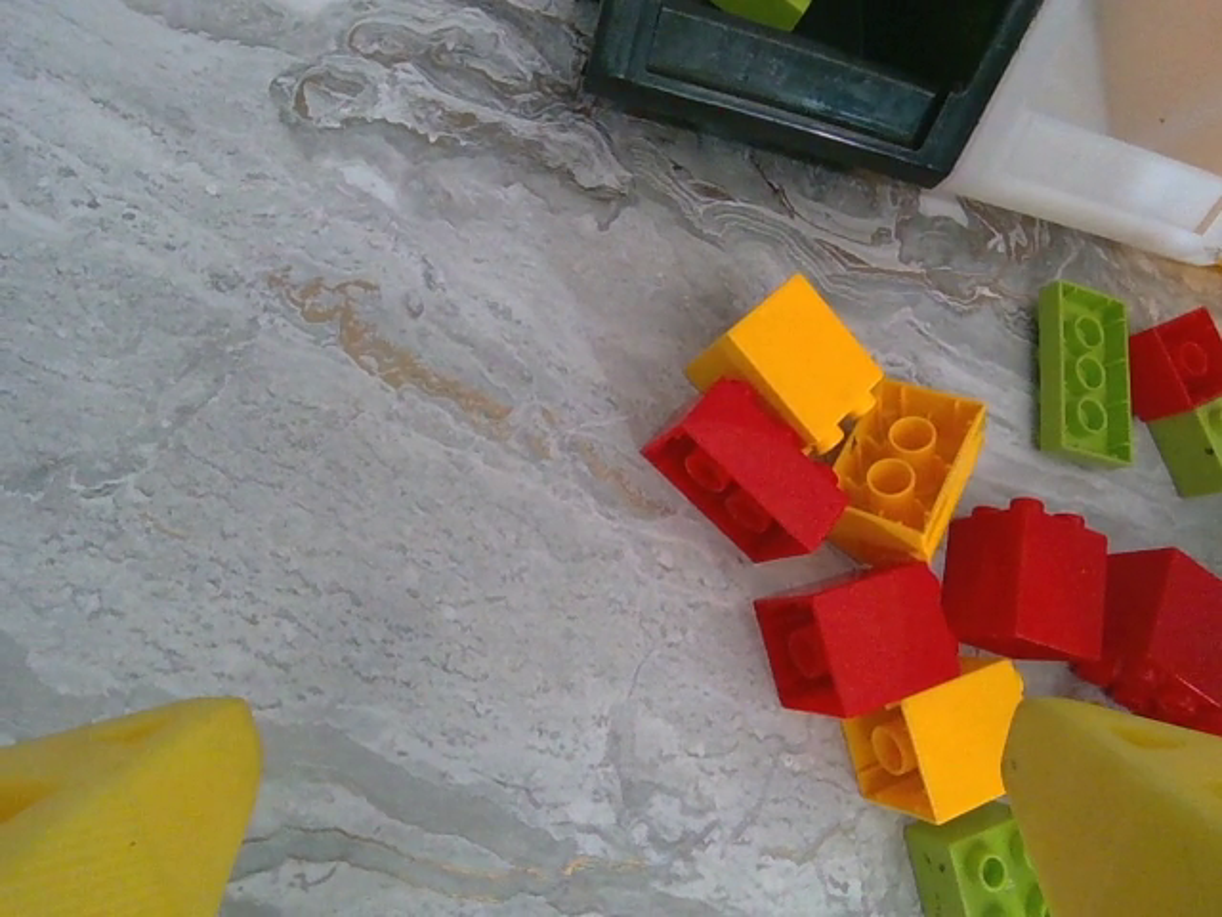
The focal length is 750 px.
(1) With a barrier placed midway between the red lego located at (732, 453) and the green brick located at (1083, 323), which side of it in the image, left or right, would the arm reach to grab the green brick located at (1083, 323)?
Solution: right
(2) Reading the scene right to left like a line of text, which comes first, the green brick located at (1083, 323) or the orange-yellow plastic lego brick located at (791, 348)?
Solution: the green brick
